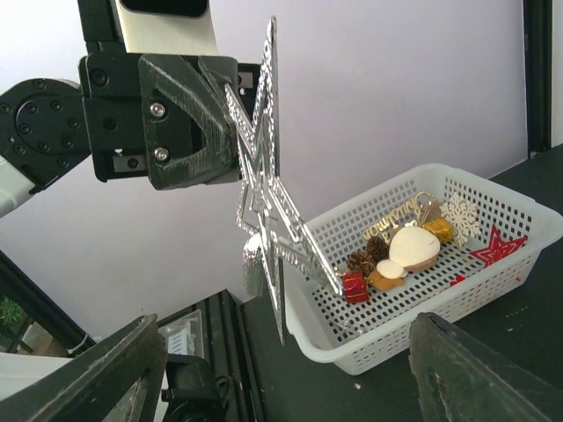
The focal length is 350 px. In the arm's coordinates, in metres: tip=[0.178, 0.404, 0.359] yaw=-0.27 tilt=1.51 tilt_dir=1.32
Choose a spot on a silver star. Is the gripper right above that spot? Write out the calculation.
Silver star: at (271, 220)
Where the gripper would land: below the picture
Error right in the picture: about 0.007 m
Error up in the picture: about 0.013 m
Picture right, in the arm's axes = (cos(yaw), sin(yaw)) = (cos(-0.27), sin(-0.27)) = (0.964, -0.267)
Picture up, in the arm's axes = (-sin(yaw), cos(yaw)) = (0.267, 0.964)
Move = error right * picture right + error up * picture up = 0.007 * (0.964, -0.267) + 0.013 * (0.267, 0.964) = (0.010, 0.011) m
New position = tip + move = (0.178, 0.404) + (0.010, 0.011) = (0.188, 0.415) m
Length of the move = sqrt(0.010^2 + 0.011^2) = 0.015 m
Lined up (within 0.02 m)? 0.015 < 0.02, so yes
